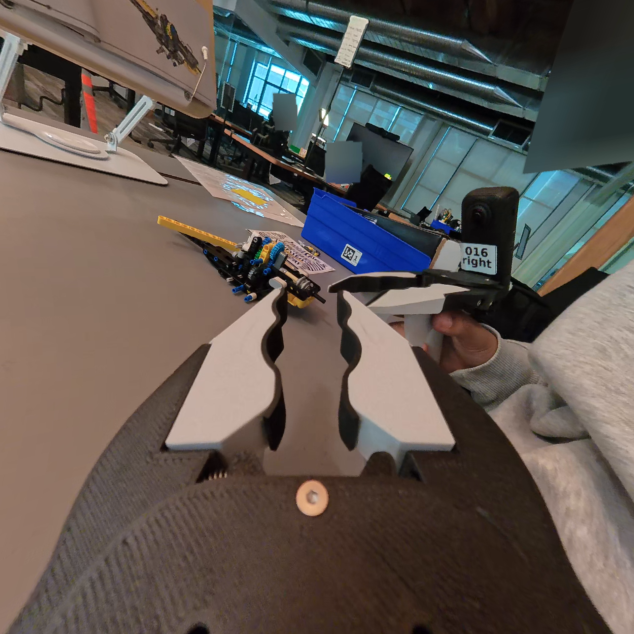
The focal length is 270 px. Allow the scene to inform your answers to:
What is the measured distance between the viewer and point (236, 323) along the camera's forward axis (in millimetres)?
105

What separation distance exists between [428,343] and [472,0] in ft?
18.335

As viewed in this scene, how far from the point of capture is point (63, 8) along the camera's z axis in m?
0.262

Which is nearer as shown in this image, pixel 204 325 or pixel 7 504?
pixel 7 504

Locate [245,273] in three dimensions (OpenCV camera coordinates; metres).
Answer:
(-0.083, -0.050, 0.308)

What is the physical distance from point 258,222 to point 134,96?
4.621m

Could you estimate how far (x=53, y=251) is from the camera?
218 millimetres

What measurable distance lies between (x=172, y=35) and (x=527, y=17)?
196.03 inches

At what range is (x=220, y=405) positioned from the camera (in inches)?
2.85

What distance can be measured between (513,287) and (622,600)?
5.354 ft

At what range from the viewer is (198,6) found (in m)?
0.404

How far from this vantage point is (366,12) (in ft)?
14.085

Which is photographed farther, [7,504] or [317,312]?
[317,312]

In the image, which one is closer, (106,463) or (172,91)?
(106,463)

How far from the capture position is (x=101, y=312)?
190 millimetres

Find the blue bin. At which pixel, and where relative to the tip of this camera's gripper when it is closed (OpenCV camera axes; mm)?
[360,240], offset (85, -135, 367)

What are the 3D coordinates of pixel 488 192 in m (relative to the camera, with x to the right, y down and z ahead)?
(0.155, -0.113, 0.240)

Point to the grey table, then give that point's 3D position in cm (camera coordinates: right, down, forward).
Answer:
(86, 274), at (-18.4, -3.4, 21.2)

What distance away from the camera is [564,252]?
4.857 meters
